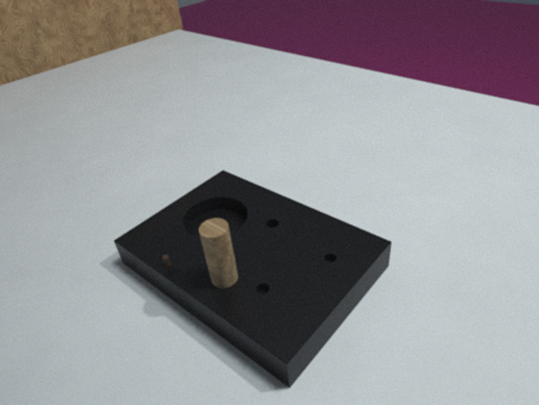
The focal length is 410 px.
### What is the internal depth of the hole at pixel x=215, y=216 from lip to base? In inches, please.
0.5 inches

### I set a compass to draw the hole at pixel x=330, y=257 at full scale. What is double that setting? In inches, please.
0.3 inches

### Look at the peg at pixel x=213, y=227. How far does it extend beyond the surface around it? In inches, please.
1.8 inches

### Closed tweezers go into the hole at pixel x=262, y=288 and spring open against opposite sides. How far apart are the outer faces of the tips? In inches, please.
0.4 inches

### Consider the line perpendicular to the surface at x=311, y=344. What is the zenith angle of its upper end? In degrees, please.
90°

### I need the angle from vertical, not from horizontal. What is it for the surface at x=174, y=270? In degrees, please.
90°

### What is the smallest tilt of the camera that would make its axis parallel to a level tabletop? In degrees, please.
37°

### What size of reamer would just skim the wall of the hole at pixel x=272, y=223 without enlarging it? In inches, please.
0.4 inches

